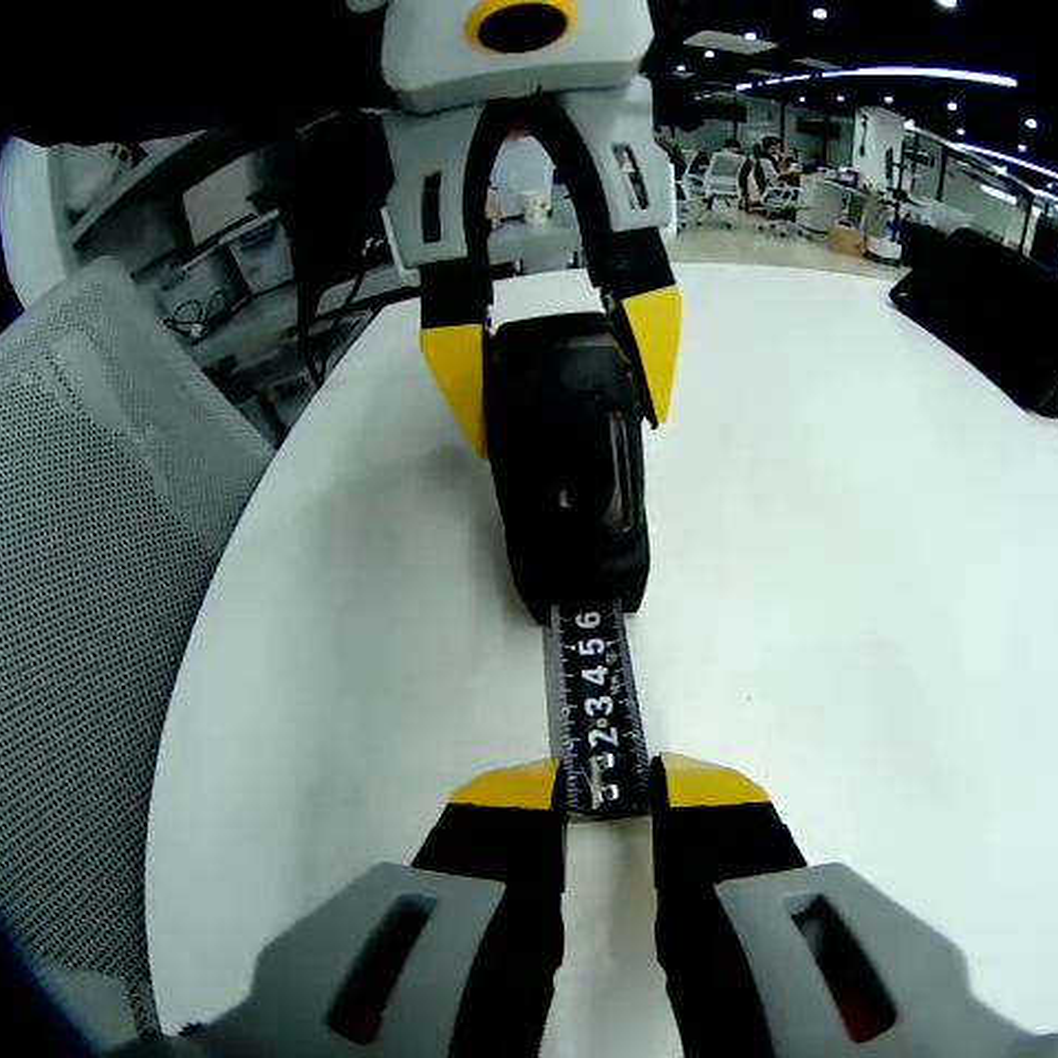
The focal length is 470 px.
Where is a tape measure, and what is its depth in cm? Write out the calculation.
Position in the image: (589, 660)
Edge pixels: (556, 716), (637, 704)
Span in the image = sqrt((637 - 556)^2 + (716 - 704)^2) = 82 px
Physical span: about 2.3 cm
Distance from the camera = focal length * physical span / span in the image = 470 * 2.3 / 82 = 13.2 cm
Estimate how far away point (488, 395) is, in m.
0.14
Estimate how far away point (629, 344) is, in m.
0.14
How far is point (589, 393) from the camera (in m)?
0.12
